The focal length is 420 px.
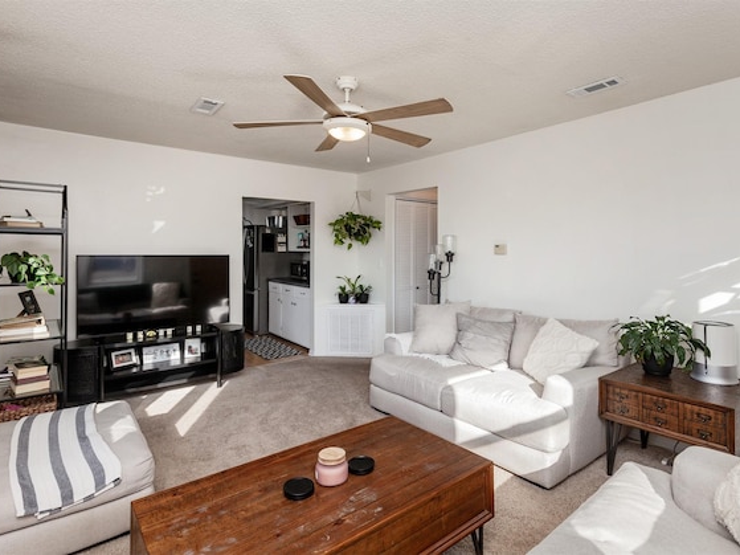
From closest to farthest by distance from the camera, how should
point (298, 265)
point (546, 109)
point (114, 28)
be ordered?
point (114, 28) < point (546, 109) < point (298, 265)

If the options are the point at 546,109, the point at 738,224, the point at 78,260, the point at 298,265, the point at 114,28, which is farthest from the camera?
the point at 298,265

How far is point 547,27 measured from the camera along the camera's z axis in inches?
82.9

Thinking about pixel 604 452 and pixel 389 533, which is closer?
pixel 389 533

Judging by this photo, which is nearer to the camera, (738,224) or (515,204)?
(738,224)

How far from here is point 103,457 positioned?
7.07 ft

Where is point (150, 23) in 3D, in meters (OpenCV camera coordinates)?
(-1.10, -1.27, 2.15)

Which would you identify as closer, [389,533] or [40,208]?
[389,533]

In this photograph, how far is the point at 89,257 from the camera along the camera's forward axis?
4.05 metres

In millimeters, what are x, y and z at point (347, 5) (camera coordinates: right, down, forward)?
(-102, -1258, 1962)

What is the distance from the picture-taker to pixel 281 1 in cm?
195

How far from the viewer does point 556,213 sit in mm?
3731

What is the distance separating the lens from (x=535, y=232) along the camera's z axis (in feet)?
12.8

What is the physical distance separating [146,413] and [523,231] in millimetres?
3831

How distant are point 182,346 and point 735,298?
4849mm

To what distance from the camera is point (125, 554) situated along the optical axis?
6.73 ft

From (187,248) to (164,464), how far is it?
8.78 feet

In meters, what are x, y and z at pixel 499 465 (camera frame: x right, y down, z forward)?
(0.86, 1.24, 2.76)

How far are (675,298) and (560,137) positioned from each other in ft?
5.39

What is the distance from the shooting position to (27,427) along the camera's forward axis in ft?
8.11

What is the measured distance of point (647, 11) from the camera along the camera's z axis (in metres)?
1.96

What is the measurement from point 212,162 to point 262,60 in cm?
278

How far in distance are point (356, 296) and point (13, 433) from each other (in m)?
3.97
